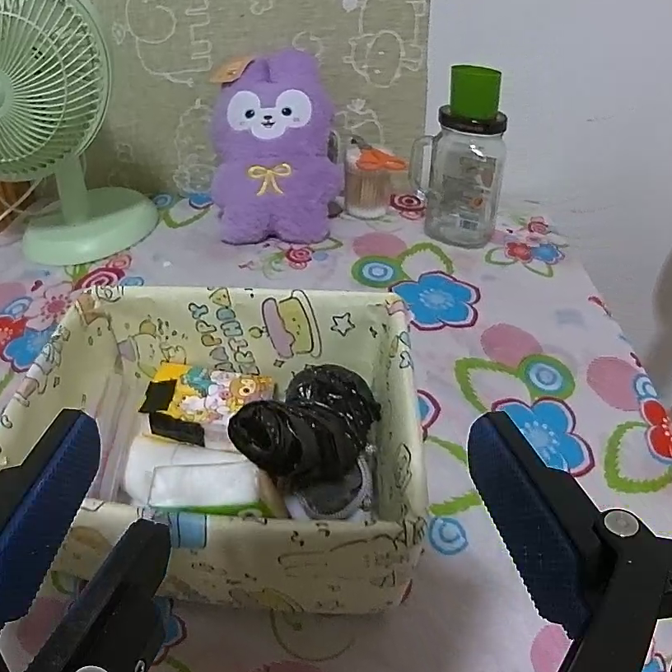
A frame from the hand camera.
how wide the purple plush toy is? 4.8 inches
what is distance between the purple plush toy seen at (275,180) and the green desk fan seen at (9,72) 11.2 inches
How far off is the green desk fan from whoever took this picture? 14.6 inches
